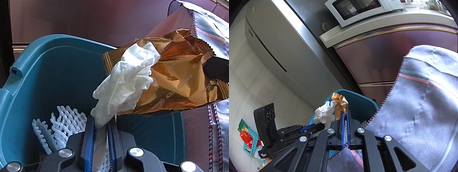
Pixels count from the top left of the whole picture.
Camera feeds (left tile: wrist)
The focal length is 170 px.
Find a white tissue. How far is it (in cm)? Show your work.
Pixel: (126, 77)
Edge pixels: (110, 74), (139, 97)
Size in pixels = sqrt((139 - 110)**2 + (97 - 74)**2) = 37 px
Real size ~ 2.5 cm
Depth = focal length * real size / size in pixels = 170 * 2.5 / 37 = 11.5 cm
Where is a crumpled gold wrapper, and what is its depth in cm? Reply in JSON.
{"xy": [176, 80], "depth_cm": 13.0}
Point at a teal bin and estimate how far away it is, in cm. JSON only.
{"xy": [11, 119], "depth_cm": 14.9}
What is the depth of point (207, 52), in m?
0.129
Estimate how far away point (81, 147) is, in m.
0.084
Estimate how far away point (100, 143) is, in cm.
10.4
